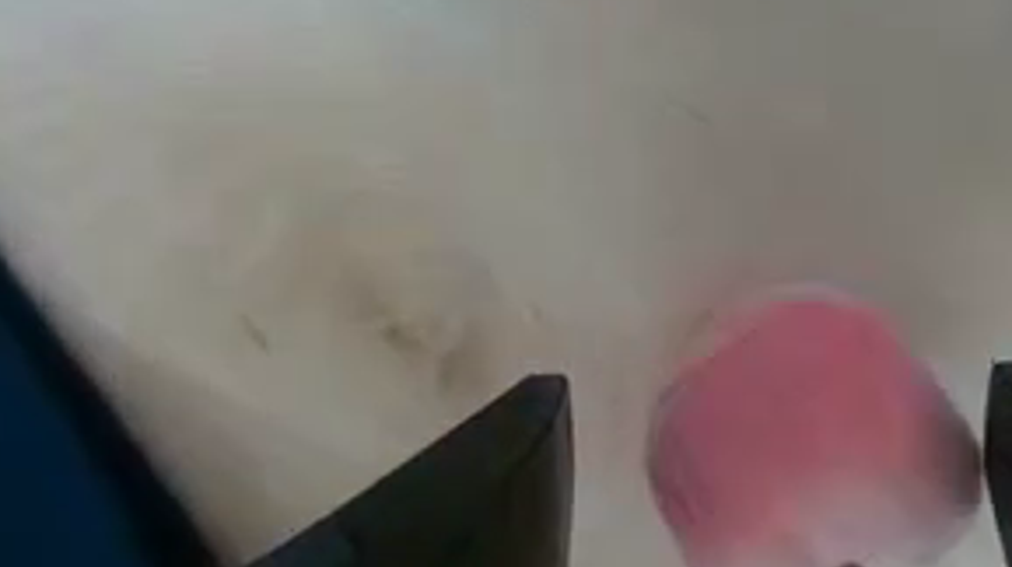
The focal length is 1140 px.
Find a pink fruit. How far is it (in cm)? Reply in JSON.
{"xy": [810, 435], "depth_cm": 10.8}
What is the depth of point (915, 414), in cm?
11.0
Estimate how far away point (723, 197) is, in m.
0.127
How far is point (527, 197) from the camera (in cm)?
12.6
